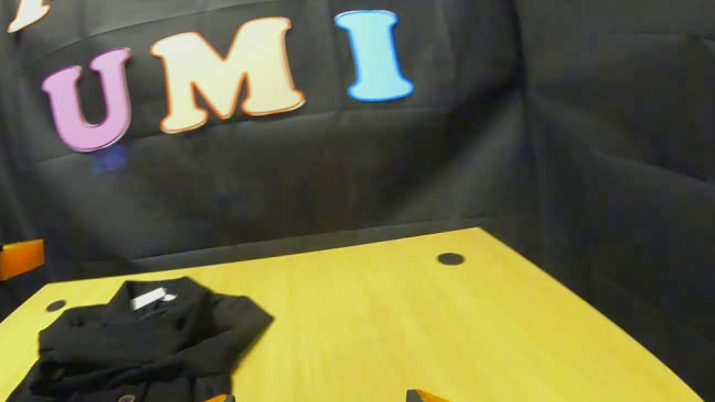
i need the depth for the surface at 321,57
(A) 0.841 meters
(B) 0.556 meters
A
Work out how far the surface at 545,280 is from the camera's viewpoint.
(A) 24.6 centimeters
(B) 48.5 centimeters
B
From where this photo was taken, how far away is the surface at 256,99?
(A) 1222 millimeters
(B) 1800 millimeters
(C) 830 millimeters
C
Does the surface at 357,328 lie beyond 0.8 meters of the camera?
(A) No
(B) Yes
A
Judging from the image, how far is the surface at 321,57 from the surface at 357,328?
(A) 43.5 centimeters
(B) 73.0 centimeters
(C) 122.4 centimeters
B
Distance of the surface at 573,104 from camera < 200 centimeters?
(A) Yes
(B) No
A
